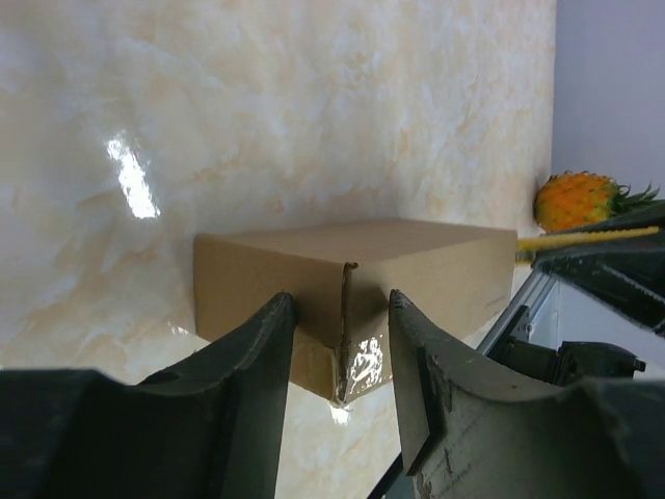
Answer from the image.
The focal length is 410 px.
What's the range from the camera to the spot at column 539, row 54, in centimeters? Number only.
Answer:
53.5
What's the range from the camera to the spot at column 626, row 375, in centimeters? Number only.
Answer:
45.8
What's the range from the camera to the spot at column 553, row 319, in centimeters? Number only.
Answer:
78.4
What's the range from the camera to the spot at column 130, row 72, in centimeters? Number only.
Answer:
15.9
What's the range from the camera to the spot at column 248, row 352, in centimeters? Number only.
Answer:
9.0
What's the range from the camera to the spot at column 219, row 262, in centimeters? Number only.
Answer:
17.9
